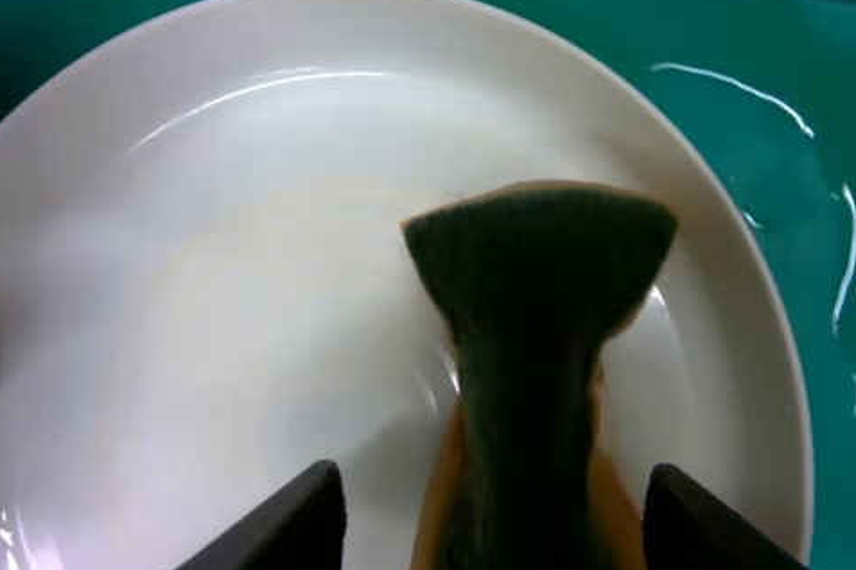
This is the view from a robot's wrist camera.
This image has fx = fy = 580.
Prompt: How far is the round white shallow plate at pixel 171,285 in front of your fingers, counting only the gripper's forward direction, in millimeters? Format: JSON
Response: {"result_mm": 52}

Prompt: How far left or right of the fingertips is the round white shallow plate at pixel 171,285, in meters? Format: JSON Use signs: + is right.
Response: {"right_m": -0.076}

